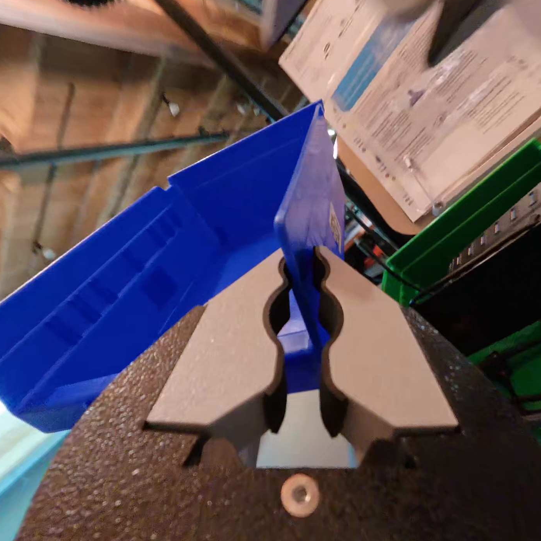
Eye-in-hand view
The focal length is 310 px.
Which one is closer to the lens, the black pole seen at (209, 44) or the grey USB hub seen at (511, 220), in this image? the grey USB hub
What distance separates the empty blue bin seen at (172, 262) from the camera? 35.6 cm
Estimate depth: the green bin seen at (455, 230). 37.0 cm
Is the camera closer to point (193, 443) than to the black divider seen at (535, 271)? yes
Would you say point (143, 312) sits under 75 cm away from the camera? yes
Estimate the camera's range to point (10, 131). 283.9 cm
